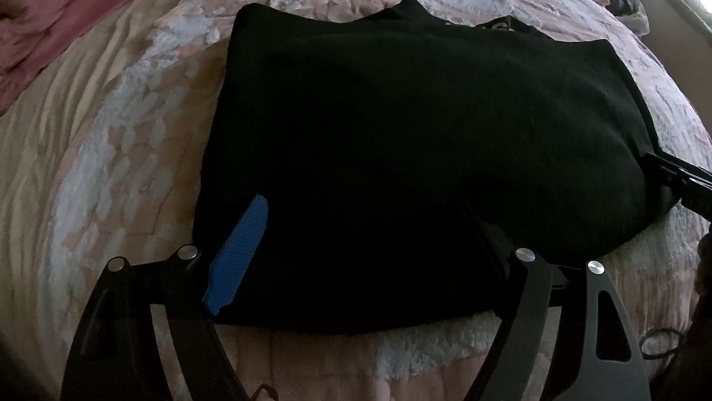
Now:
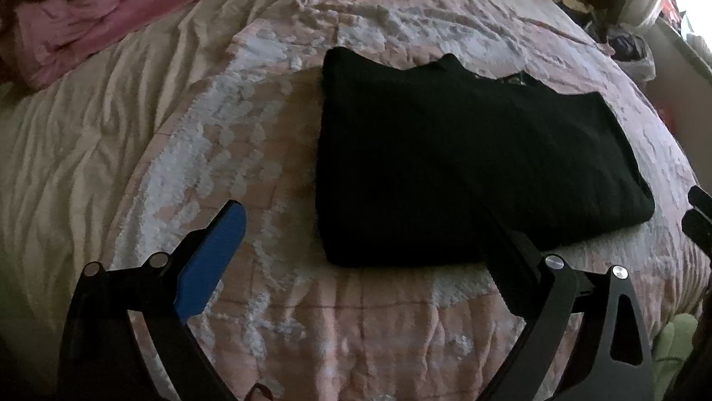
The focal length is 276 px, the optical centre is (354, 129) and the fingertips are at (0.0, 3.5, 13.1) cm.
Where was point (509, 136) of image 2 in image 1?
[500, 97]
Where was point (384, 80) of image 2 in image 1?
[312, 37]
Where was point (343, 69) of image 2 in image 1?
[251, 31]
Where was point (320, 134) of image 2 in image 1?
[212, 125]
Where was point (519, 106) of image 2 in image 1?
[511, 60]
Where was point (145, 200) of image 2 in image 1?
[55, 226]
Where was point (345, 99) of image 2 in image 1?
[248, 69]
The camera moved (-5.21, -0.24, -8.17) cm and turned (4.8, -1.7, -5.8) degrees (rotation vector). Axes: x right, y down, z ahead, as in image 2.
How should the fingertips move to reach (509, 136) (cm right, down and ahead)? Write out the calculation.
Match in image 1: (500, 97)
Lens distortion: too large to triangulate
Depth: about 25.1 cm
Right of the camera: about 15.9 cm
Down from the camera: about 0.7 cm
From the fingertips = (right, down, depth) - fingertips = (15.9, 0.7, 25.1) - (0.0, 3.5, 13.1) = (15.9, -2.8, 12.0) cm
Between the fingers? no
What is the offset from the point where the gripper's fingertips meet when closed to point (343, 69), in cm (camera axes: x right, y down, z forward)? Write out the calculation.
Match in image 1: (251, 31)
Lens distortion: too large to triangulate
Depth: about 27.3 cm
Right of the camera = (x - centre x) * depth / focal length = (343 - 354) * 27.3 / 276 = -1.1 cm
Down from the camera = (y - centre y) * depth / focal length = (69 - 129) * 27.3 / 276 = -5.9 cm
From the fingertips = (right, down, depth) - fingertips = (-1.1, -5.9, 27.3) - (0.0, 3.5, 13.1) = (-1.1, -9.4, 14.2) cm
Between the fingers? no
